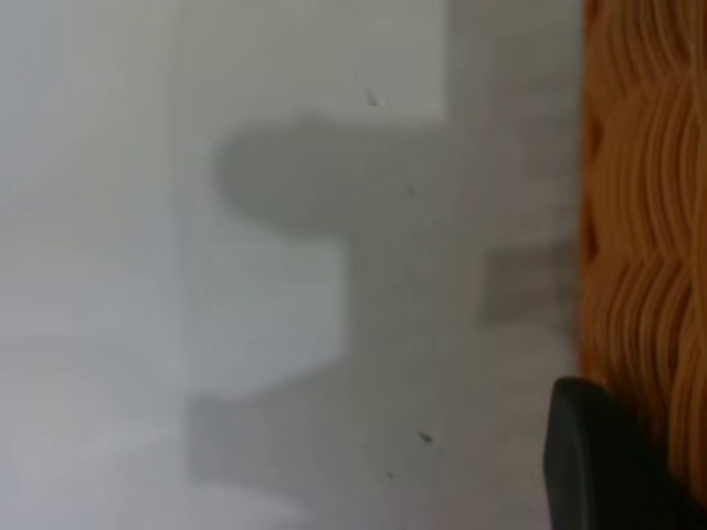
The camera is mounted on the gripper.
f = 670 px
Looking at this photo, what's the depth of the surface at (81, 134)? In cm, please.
19.3
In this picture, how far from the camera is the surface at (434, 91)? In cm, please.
19.2
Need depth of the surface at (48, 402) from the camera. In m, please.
0.197
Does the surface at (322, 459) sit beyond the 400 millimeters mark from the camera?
nope
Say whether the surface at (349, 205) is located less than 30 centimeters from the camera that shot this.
yep
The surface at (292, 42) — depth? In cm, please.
19.2
